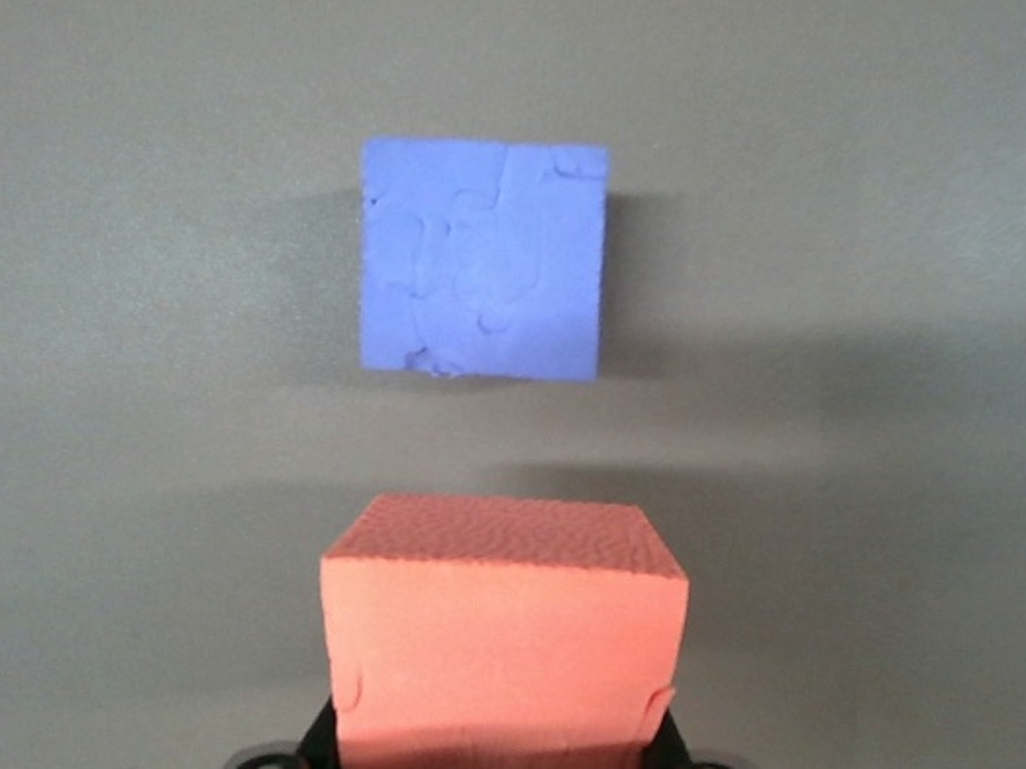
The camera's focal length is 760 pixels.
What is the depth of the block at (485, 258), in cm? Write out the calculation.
True size ≈ 6.0 cm
Edges: (364, 254), (601, 263)
Size in pixels = √((601 - 364)² + (263 - 254)²) = 237 px
Distance = focal length · true size / size in pixels = 760 · 6.0 / 237 = 19.2 cm
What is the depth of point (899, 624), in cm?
27.0
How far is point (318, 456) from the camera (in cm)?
26.1
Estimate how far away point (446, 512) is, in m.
0.154
